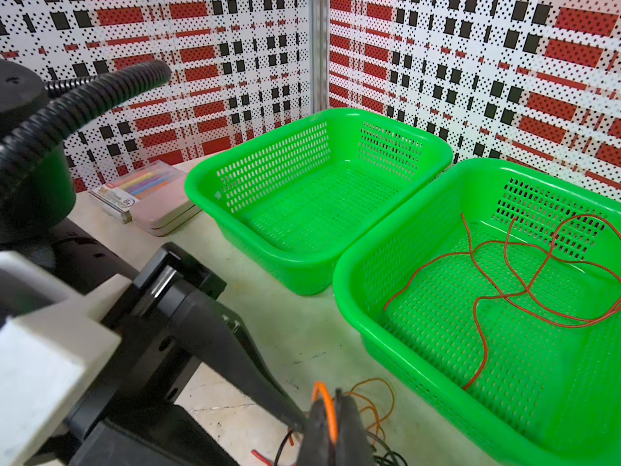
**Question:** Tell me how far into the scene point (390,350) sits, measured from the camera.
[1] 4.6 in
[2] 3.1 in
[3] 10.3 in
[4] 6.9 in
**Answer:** 3

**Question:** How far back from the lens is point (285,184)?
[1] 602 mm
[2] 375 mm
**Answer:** 1

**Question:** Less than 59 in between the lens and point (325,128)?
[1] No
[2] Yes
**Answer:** 2

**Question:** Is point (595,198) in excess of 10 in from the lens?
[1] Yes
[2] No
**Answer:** 1

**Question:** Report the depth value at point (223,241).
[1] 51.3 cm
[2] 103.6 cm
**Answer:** 1

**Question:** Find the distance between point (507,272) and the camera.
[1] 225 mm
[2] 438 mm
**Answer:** 2

